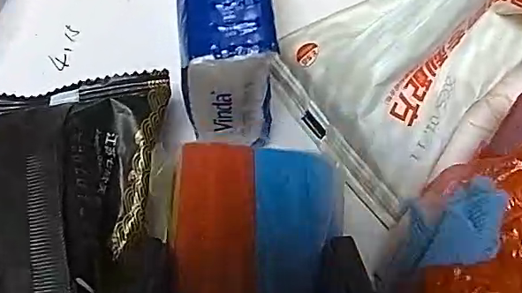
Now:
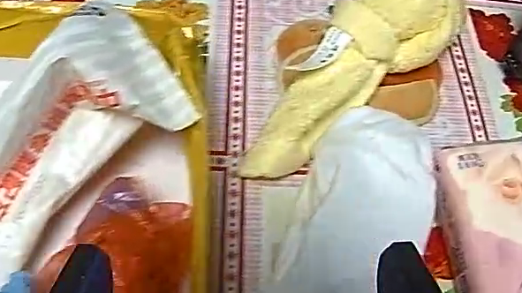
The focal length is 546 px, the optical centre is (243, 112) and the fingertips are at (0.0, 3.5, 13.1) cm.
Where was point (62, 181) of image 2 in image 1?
[470, 88]
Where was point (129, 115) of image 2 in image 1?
out of view
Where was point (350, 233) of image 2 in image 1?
out of view
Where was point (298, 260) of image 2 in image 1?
out of view
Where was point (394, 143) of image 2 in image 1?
out of view
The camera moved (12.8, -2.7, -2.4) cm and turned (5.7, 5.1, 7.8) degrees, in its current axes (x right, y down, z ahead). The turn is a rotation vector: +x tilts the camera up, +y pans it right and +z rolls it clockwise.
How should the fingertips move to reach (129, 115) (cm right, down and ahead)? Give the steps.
Same point in image 1: out of view, so can't triangulate
Estimated depth ≈ 20.6 cm
Right of the camera = (x − centre x) × depth / focal length = (129 − 243) × 20.6 / 546 = -4.3 cm
Down from the camera = (y − centre y) × depth / focal length = (115 − 112) × 20.6 / 546 = 0.1 cm
From the fingertips = (right, down, depth) − fingertips = (-4.3, 0.1, 20.6) − (0.0, 3.5, 13.1) = (-4.3, -3.4, 7.5) cm
Between the fingers? no
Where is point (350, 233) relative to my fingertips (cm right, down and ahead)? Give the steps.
Same point in image 1: out of view, so can't triangulate
Estimated depth ≈ 20.1 cm
Right of the camera ≈ 4.1 cm
Down from the camera ≈ 4.6 cm
From the fingertips = (right, down, depth) − fingertips = (4.1, 4.6, 20.1) − (0.0, 3.5, 13.1) = (4.1, 1.1, 7.0) cm
Between the fingers? no
